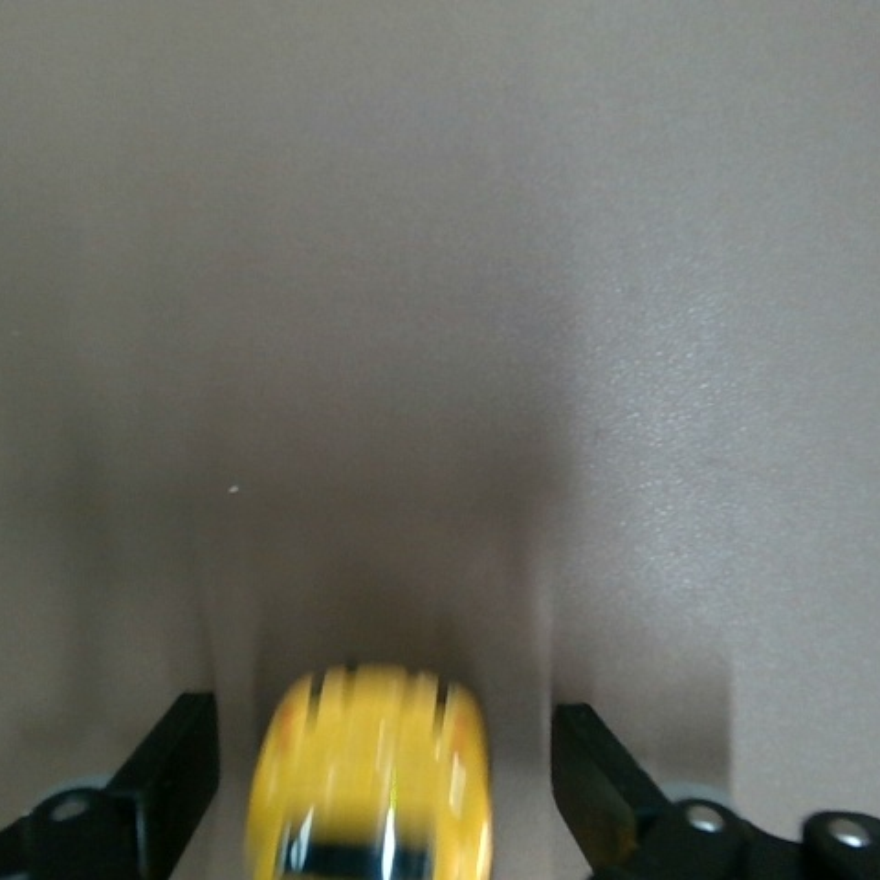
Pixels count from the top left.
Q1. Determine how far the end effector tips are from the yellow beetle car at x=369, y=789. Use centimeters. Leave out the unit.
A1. 4.9

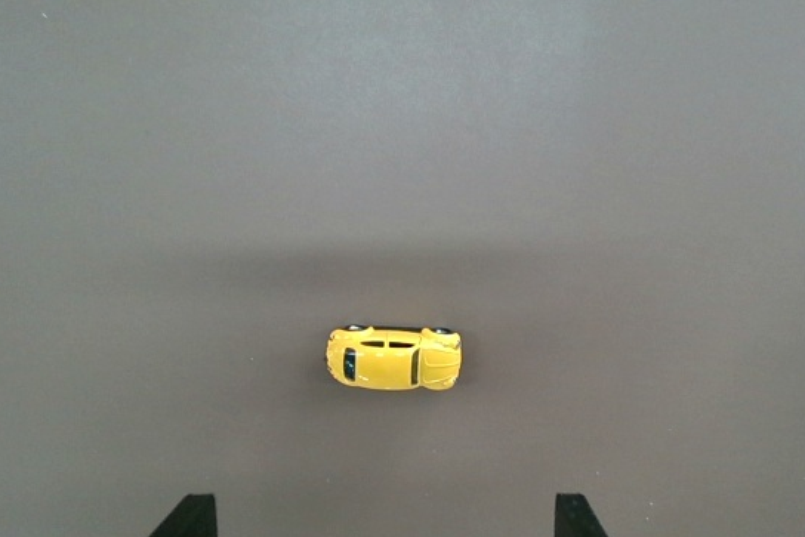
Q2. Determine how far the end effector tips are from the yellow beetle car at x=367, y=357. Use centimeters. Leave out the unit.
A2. 25.5

